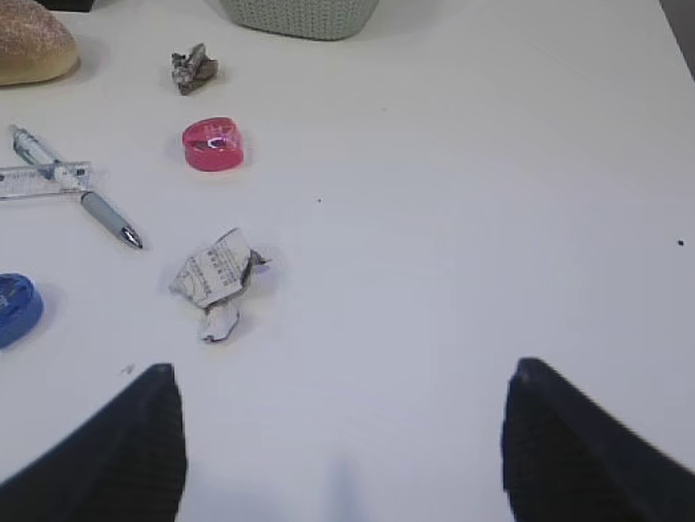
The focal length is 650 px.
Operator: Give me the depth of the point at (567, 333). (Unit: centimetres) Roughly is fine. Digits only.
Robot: 39
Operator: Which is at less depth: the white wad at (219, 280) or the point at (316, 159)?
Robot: white wad at (219, 280)
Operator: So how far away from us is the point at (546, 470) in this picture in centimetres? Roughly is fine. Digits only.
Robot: 10
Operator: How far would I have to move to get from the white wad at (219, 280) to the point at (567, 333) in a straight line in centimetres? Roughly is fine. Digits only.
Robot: 21
